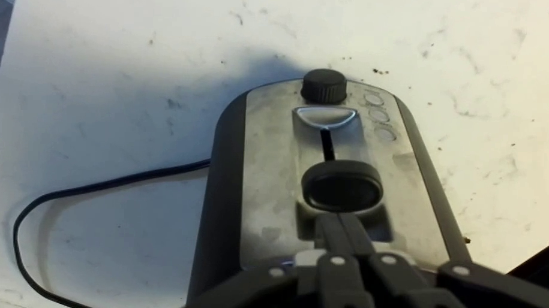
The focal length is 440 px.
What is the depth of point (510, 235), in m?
0.41
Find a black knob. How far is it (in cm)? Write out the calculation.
Location: (323, 87)
Endpoints: (302, 86), (346, 86)
Apparent span = 346 - 302 = 44 px
Physical span ≈ 2.7 cm
Distance = focal length × physical span / apparent span = 440 × 2.7 / 44 = 27.0 cm
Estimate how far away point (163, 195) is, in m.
0.39
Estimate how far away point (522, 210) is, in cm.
39.1
